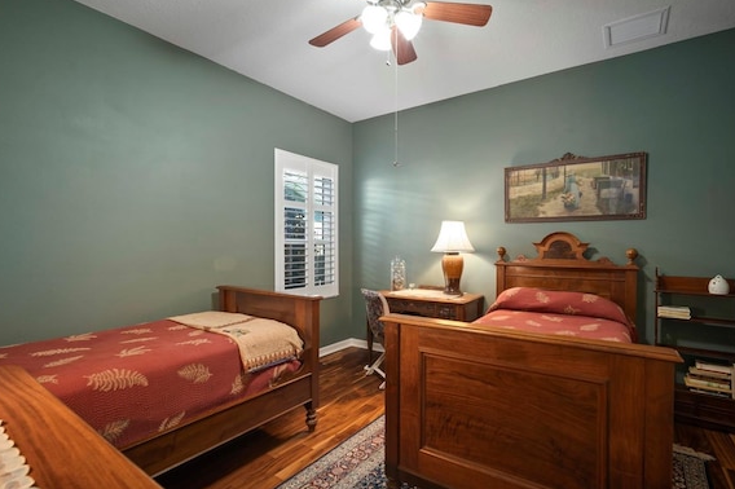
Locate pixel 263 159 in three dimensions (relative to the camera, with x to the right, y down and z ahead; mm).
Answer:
(-1013, -828, 3479)

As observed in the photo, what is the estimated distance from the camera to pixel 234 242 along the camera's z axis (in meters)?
3.26

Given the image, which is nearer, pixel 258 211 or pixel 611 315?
pixel 611 315

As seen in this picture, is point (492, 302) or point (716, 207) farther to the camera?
point (492, 302)

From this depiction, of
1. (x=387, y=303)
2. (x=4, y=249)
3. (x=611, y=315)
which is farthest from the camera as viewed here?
(x=387, y=303)

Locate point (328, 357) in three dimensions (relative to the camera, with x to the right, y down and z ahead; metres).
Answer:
(-0.44, 1.29, 4.00)

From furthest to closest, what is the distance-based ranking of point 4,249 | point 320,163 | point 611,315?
point 320,163 → point 611,315 → point 4,249

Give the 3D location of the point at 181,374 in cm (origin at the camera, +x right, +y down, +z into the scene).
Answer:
(-91, 64, 175)

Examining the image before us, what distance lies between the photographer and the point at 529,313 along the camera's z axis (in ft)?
9.06

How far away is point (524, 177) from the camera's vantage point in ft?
10.9

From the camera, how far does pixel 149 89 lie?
2671 mm

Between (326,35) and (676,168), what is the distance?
2.79 meters

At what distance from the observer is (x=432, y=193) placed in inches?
155

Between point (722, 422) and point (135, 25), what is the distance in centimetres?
493

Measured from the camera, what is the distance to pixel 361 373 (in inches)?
137

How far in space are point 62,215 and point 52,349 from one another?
88cm

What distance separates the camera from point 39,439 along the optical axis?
2.69ft

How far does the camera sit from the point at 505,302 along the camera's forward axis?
2.94 m

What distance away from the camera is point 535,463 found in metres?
1.30

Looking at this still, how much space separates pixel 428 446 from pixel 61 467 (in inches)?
51.3

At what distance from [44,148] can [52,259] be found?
0.68 m

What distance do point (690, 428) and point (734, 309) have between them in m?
0.91

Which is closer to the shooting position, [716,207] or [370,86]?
[716,207]
